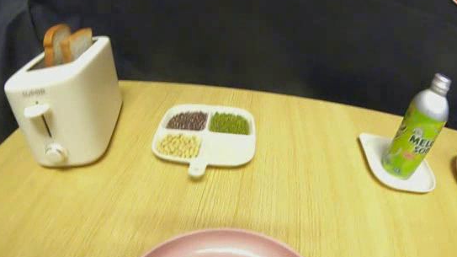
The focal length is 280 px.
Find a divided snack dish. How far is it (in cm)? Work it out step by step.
Location: (193, 145)
Edges: (153, 137), (254, 145)
Apparent span = sqrt((254 - 153)^2 + (145 - 137)^2) = 101 px
Actual span ≈ 15.9 cm
Distance = focal length * actual span / apparent span = 280 * 15.9 / 101 = 44.1 cm
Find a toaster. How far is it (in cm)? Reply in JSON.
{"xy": [62, 97], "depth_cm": 31.3}
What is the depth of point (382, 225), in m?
0.299
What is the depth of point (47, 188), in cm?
36.6
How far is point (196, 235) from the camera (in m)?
0.272
